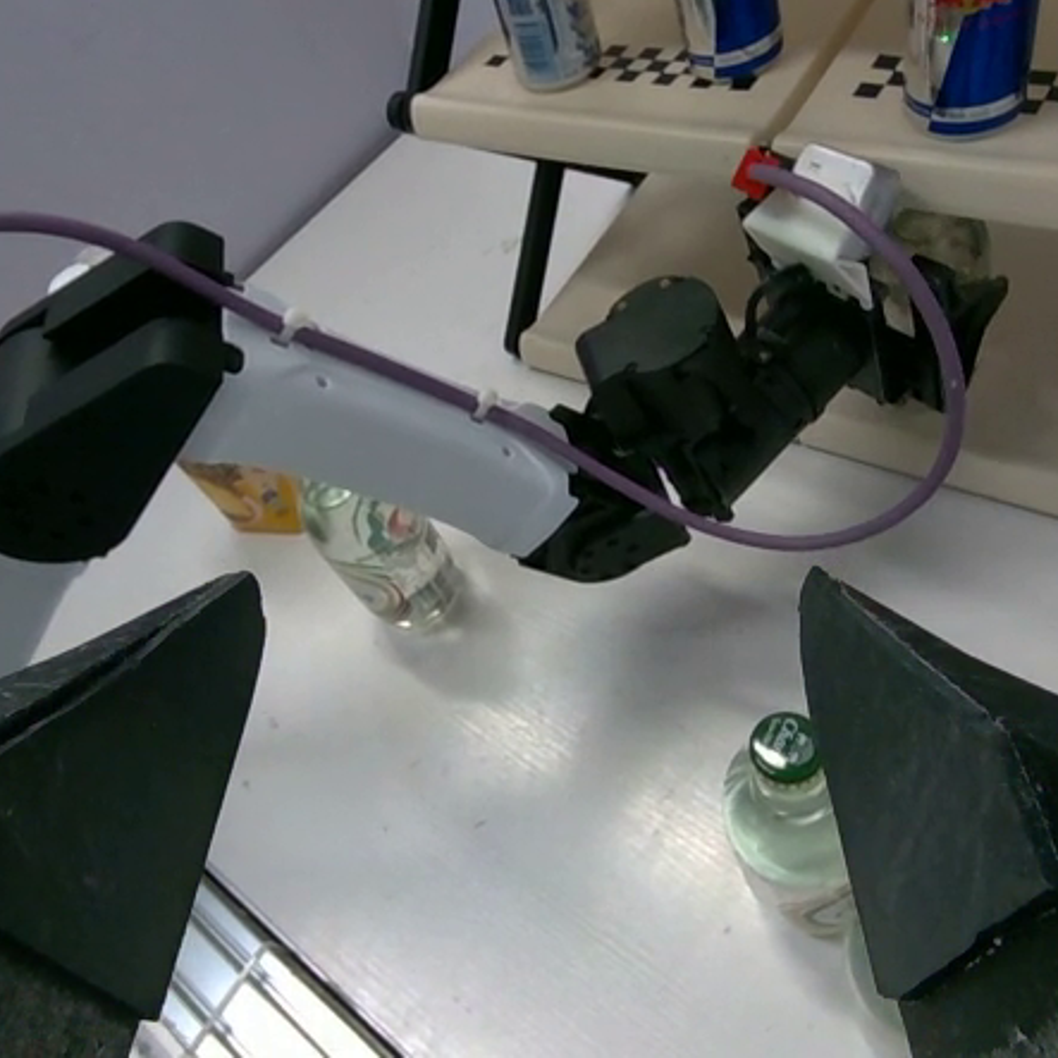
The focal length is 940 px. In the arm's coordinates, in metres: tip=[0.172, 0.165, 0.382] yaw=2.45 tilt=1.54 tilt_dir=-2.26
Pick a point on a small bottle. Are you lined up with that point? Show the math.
Small bottle: pixel (782, 820)
Where the gripper would land if lowered straight down: (783, 1001)
Offset right in the picture ≈ 0.019 m
Offset up in the picture ≈ 0.038 m
Picture right, in the arm's axes = (cos(yaw), sin(yaw)) = (cos(2.45), sin(2.45)) = (-0.770, 0.638)
Picture up, in the arm's axes = (-sin(yaw), cos(yaw)) = (-0.638, -0.770)
Move = offset right × picture right + offset up × picture up = 0.019 × (-0.770, 0.638) + 0.038 × (-0.638, -0.770) = (-0.039, -0.017) m
Goal = tip + move = (0.172, 0.165) + (-0.039, -0.017) = (0.133, 0.148) m
Distance to move = √((-0.039)² + (-0.017)²) = 0.043 m
Lined up (within 0.02 m)? 0.043 ≥ 0.02, so no
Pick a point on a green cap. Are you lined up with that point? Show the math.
Green cap: pixel (786, 758)
Where the gripper would land if lowered straight down: (783, 1001)
Offset right in the picture ≈ 0.025 m
Offset up in the picture ≈ 0.051 m
Picture right, in the arm's axes = (cos(yaw), sin(yaw)) = (cos(2.45), sin(2.45)) = (-0.770, 0.638)
Picture up, in the arm's axes = (-sin(yaw), cos(yaw)) = (-0.638, -0.770)
Move = offset right × picture right + offset up × picture up = 0.025 × (-0.770, 0.638) + 0.051 × (-0.638, -0.770) = (-0.052, -0.023) m
Goal = tip + move = (0.172, 0.165) + (-0.052, -0.023) = (0.120, 0.142) m
Distance to move = √((-0.052)² + (-0.023)²) = 0.057 m
Lined up (within 0.02 m)? 0.057 ≥ 0.02, so no
